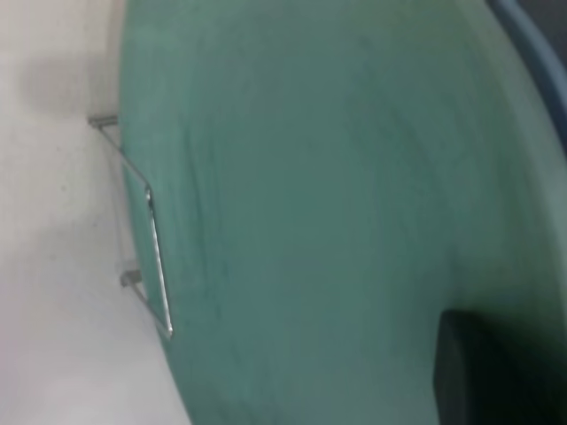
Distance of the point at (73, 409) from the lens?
0.310 metres.
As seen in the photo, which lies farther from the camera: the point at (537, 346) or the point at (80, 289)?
The point at (80, 289).
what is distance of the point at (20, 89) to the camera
0.264 metres.
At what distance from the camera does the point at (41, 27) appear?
0.262 metres.
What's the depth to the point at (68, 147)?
0.279 metres.
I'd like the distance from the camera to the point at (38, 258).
0.284 metres.
